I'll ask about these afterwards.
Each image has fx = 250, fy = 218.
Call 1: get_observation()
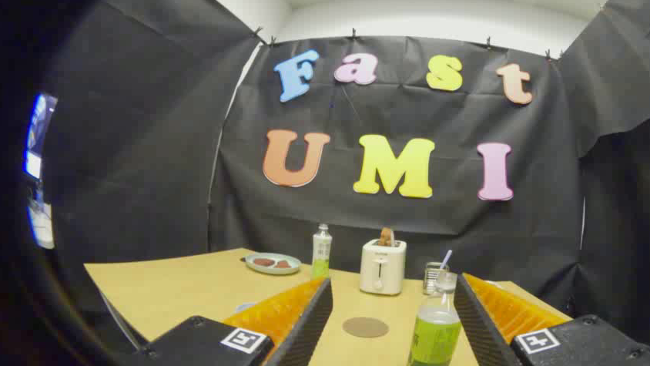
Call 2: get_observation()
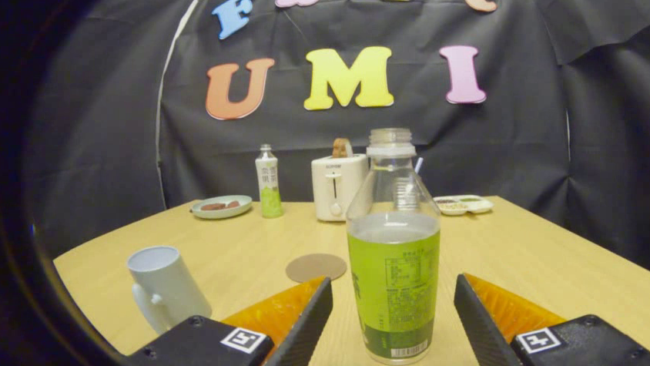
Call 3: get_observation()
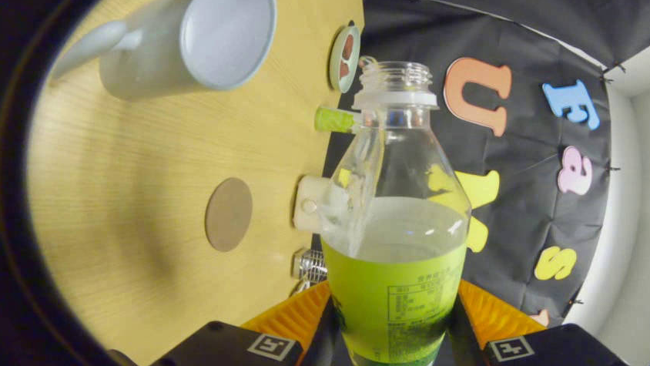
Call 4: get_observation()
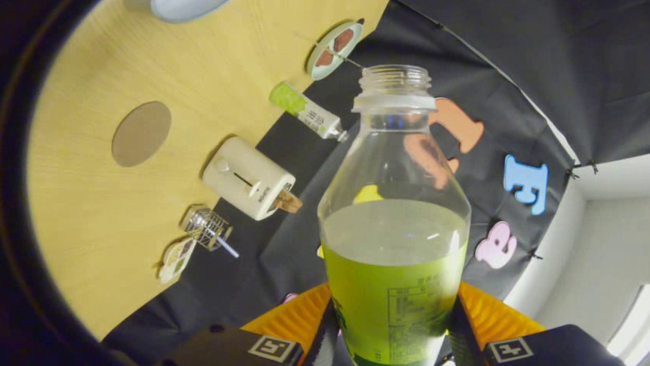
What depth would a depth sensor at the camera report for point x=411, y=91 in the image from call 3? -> 8.9 centimetres
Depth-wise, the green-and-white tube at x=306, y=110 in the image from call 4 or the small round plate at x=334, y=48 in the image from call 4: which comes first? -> the green-and-white tube
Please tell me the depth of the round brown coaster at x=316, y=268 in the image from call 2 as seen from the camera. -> 36.5 centimetres
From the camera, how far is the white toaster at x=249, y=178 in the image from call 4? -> 52.7 centimetres
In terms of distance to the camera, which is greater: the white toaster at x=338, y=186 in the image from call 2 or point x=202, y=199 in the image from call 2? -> point x=202, y=199 in the image from call 2
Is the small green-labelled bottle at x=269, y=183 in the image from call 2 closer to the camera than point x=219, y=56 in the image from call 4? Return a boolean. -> false
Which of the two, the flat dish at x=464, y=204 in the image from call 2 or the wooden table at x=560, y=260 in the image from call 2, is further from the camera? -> the flat dish
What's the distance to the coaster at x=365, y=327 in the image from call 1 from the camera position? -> 43.5 centimetres
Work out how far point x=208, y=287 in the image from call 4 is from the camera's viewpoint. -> 81.2 centimetres
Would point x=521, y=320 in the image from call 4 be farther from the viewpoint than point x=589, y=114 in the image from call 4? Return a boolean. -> false
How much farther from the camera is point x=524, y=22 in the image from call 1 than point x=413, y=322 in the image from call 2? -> 82.4 centimetres
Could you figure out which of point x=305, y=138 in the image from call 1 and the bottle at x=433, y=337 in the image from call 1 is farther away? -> point x=305, y=138 in the image from call 1
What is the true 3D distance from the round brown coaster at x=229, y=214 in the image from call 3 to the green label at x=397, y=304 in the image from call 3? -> 33.1 centimetres
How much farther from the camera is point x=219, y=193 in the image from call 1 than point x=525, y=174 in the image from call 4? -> 38.3 centimetres
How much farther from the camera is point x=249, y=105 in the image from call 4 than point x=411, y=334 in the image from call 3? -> 50.4 centimetres
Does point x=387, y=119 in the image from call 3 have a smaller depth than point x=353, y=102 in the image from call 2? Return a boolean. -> true
